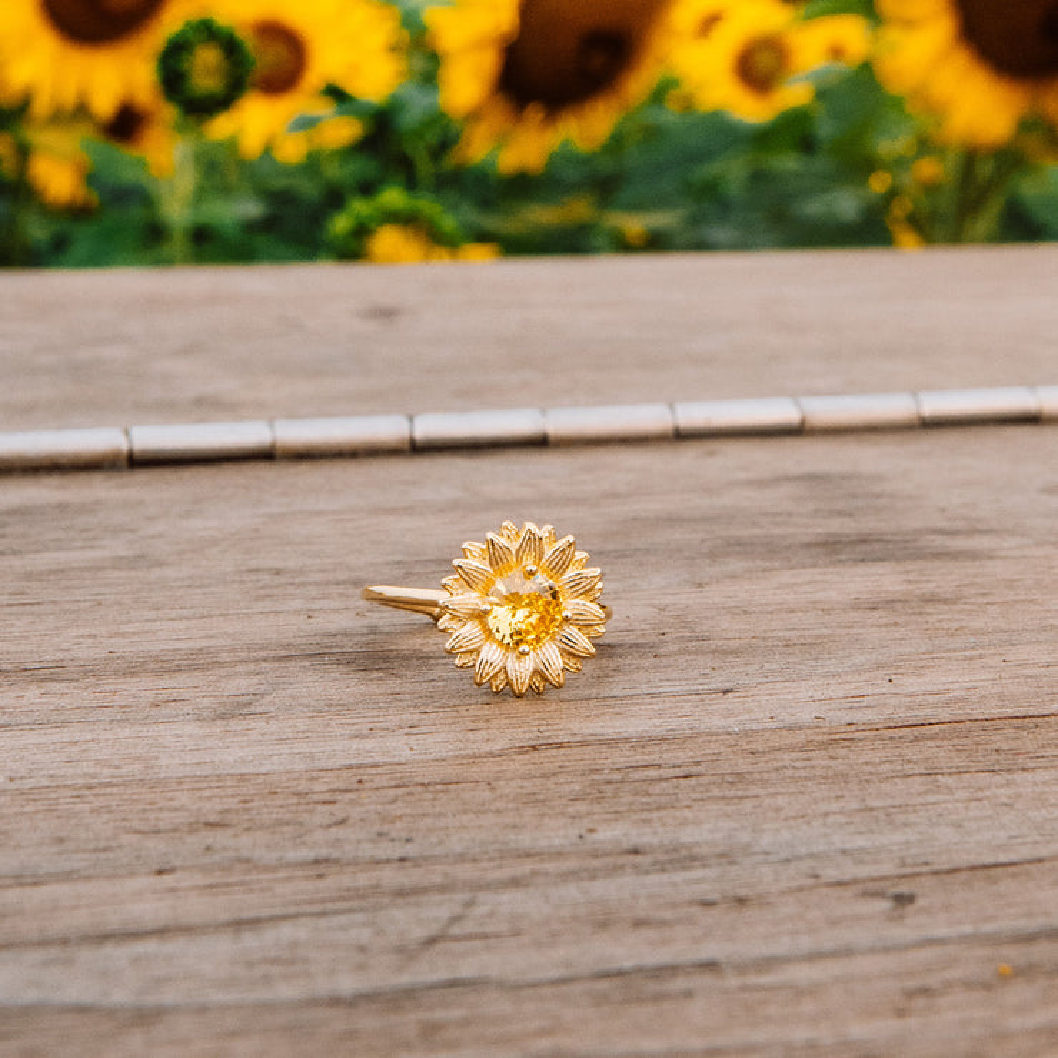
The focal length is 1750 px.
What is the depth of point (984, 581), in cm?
15.3
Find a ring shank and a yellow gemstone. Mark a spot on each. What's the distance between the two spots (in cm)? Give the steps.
Ring shank: pixel (418, 599), depth ≈ 14.5 cm
Yellow gemstone: pixel (523, 611), depth ≈ 14.3 cm
Difference across the image ≈ 0.9 cm
Depth difference = 14.5 - 14.3 = 0.2 cm
Straight-line distance = √(difference across the image² + depth difference²) = √(0.9² + 0.2²) = 0.9 cm
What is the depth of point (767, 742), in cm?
13.4
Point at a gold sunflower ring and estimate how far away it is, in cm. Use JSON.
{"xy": [512, 608], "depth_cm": 14.3}
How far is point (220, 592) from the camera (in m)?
0.151
